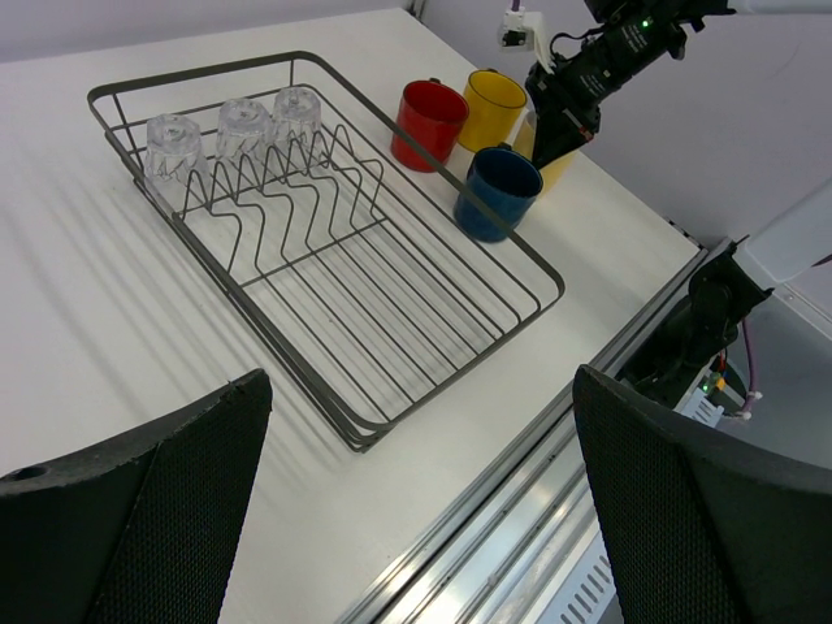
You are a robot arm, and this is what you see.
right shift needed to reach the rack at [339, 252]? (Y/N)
N.
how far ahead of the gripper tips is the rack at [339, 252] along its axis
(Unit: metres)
0.332 metres.
